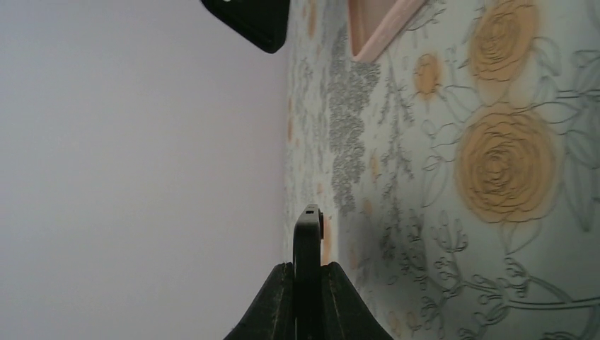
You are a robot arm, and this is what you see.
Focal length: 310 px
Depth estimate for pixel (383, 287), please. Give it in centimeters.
18
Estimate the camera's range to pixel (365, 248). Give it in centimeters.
20
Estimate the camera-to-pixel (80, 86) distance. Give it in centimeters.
45
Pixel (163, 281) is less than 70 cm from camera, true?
yes
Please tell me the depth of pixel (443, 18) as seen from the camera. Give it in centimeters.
13
